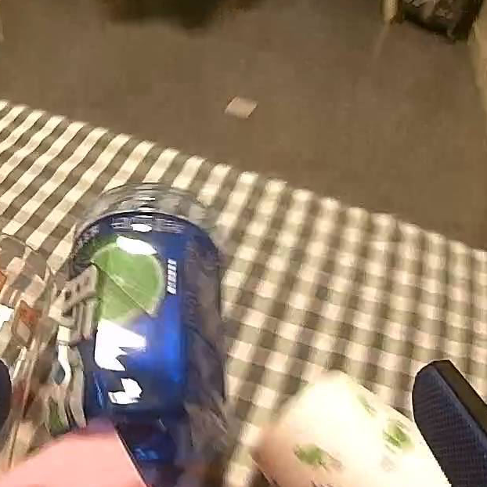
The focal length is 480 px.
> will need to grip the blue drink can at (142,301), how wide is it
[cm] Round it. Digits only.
6
